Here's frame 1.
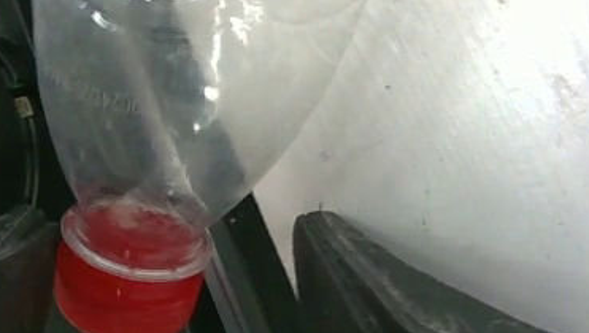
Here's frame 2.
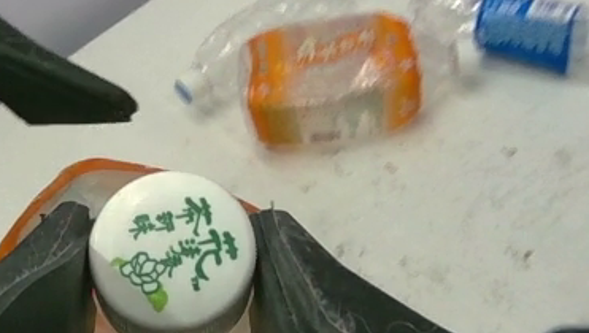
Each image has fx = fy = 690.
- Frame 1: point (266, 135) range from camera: 0.123 m.
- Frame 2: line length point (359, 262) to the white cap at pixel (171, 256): 0.438 m.
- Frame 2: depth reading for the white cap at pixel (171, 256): 0.115 m.
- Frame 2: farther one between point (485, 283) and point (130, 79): Point (130, 79).
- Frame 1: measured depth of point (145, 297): 0.135 m.
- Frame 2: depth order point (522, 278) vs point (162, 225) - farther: Point (522, 278).
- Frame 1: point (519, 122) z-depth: 0.126 m.
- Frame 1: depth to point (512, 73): 0.125 m.
